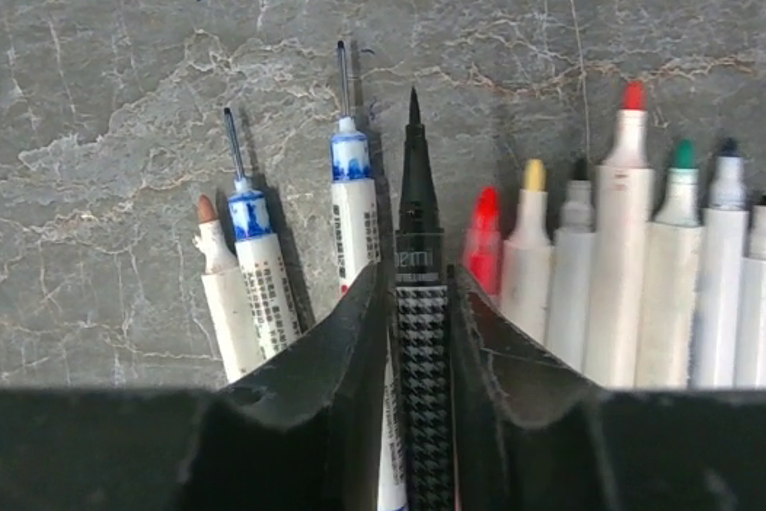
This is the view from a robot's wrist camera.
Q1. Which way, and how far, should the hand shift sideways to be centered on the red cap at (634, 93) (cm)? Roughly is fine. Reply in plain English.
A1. The TCP must translate sideways to align with the red cap at (634, 93), by 5 centimeters right.

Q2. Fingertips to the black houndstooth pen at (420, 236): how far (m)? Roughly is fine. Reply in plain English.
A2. The black houndstooth pen at (420, 236) is located 0.02 meters from the end effector's fingertips.

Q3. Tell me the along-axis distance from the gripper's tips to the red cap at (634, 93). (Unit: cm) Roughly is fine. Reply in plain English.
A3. The axial distance from the jaws to the red cap at (634, 93) is 4 centimeters.

